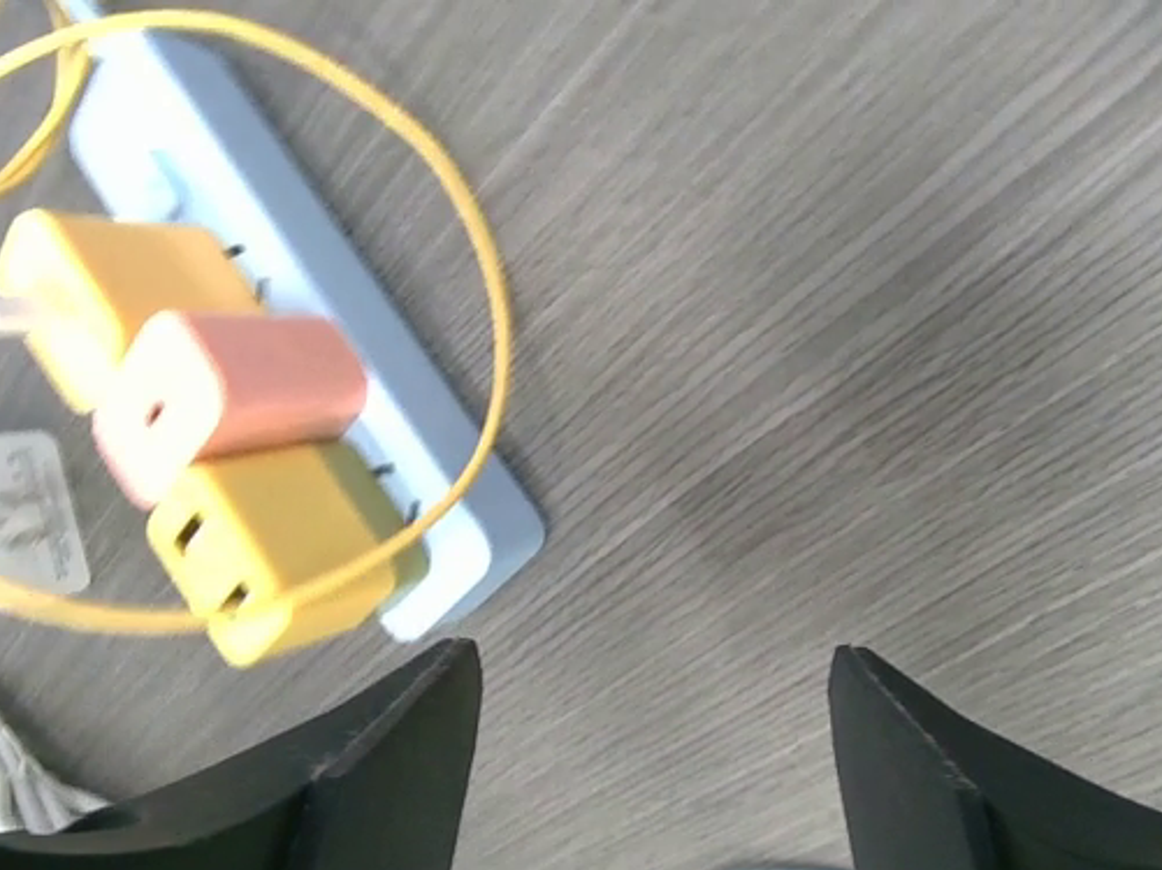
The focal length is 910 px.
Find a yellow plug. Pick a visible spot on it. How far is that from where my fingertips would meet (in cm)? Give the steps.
Where the fingertips would meet: at (649, 665), depth: about 14.9 cm
Yellow plug: at (253, 523), depth: about 18.7 cm
Forward = object depth - fingertip depth = 18.7 - 14.9 = 3.8 cm
Right of the fingertips: about -8.2 cm
Down from the fingertips: about -2.5 cm
Straight-line distance = sqrt(forward^2 + right^2 + down^2) = sqrt(3.8^2 + (-8.2)^2 + (-2.5)^2) = 9.4 cm
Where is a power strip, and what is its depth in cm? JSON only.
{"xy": [170, 140], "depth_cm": 23.0}
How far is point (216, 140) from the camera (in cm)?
22.6
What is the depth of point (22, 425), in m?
0.34
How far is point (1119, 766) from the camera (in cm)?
18.3
